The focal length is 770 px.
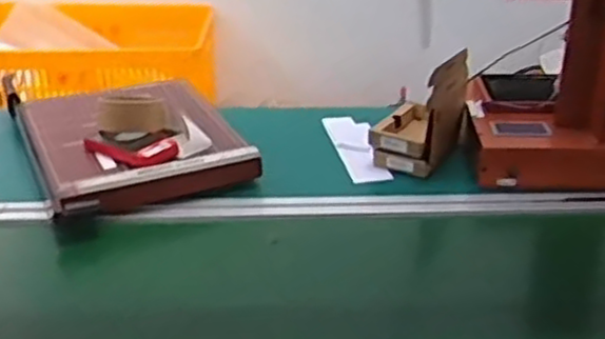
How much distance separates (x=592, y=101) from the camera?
3.266 feet

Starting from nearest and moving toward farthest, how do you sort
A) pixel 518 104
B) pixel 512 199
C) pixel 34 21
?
pixel 512 199 → pixel 518 104 → pixel 34 21

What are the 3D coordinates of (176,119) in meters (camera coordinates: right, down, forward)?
(-0.165, -0.066, 1.027)

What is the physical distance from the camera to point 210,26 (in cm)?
218.7

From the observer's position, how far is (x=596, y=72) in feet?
3.187

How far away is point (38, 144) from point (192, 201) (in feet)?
0.747

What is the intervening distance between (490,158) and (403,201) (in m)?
0.129

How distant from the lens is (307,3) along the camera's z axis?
2364 millimetres

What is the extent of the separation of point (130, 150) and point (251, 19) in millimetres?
1584

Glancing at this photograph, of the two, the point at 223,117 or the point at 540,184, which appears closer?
the point at 540,184

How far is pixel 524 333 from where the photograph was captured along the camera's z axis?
96.1cm

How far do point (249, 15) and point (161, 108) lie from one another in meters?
1.545

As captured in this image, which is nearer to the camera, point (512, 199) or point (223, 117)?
point (512, 199)

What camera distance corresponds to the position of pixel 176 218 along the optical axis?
0.947 meters

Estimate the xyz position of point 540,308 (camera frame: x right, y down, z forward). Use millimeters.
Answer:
(293, 172, 940)

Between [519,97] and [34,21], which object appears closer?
[519,97]

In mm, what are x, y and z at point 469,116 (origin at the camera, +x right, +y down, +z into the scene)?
(233, -74, 1067)

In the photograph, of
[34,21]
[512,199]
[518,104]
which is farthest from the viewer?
[34,21]

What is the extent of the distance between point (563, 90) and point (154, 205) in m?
0.554

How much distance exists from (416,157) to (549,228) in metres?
0.192

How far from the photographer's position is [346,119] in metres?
1.194

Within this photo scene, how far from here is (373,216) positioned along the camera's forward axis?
0.962 m

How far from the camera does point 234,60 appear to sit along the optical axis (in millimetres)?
2623
